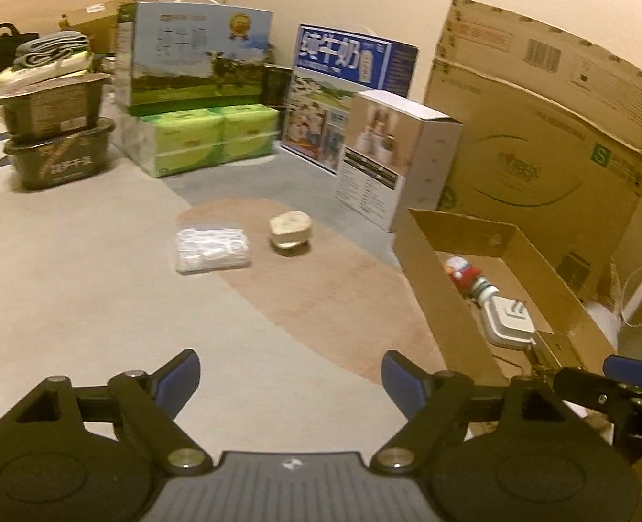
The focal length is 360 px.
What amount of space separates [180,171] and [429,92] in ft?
1.452

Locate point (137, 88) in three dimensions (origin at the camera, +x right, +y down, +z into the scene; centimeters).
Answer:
(-28.9, -28.2, 47.0)

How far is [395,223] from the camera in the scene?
0.528 metres

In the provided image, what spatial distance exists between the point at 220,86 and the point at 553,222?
611 millimetres

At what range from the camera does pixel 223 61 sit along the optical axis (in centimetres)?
55.5

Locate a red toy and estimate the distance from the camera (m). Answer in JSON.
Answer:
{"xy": [459, 272], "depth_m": 0.405}

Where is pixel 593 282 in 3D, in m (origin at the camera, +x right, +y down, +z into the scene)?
(0.437, 0.030, 0.445)

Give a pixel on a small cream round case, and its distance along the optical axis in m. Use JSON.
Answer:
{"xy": [290, 229], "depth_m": 0.420}

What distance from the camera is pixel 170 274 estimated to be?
36.1 cm

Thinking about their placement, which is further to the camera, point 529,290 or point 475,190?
point 475,190

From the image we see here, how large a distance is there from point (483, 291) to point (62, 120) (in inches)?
25.80

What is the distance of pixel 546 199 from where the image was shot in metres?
0.465

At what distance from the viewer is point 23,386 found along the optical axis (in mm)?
206

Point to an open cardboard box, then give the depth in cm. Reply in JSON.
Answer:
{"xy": [435, 291], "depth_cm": 37.0}

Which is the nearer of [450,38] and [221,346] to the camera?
[221,346]

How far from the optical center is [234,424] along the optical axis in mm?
244

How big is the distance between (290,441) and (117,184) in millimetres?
467

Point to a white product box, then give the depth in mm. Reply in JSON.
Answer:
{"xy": [397, 157], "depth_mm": 478}

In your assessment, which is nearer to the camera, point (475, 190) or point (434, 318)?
point (434, 318)

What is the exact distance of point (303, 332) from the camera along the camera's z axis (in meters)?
0.337

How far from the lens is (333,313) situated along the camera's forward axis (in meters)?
0.367

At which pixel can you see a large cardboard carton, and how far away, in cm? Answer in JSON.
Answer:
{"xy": [540, 124], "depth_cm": 43.0}

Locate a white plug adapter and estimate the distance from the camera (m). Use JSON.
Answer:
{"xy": [509, 322], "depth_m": 0.366}
